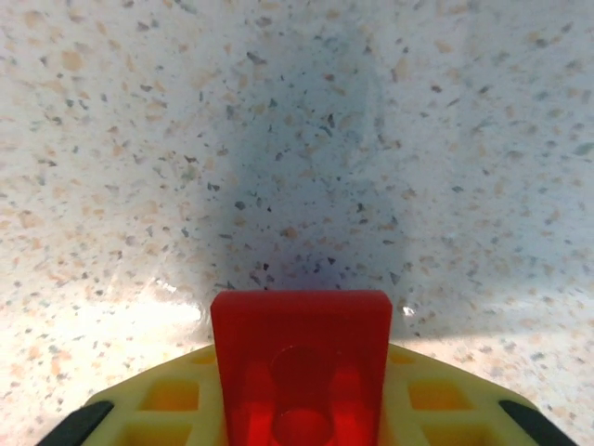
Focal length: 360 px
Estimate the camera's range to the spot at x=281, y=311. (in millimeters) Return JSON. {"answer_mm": 63}
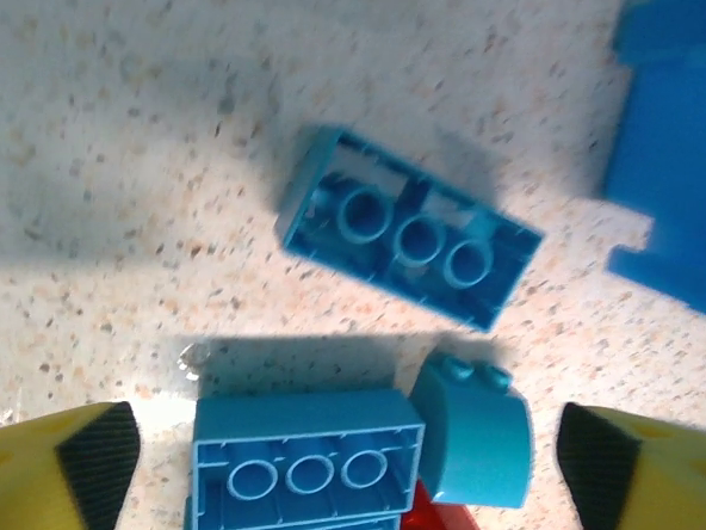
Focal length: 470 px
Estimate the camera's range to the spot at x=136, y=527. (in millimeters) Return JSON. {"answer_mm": 147}
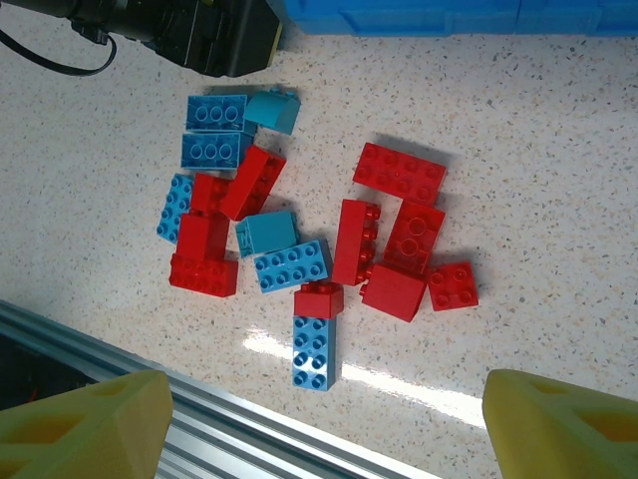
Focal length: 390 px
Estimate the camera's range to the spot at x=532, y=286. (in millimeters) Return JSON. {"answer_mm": 276}
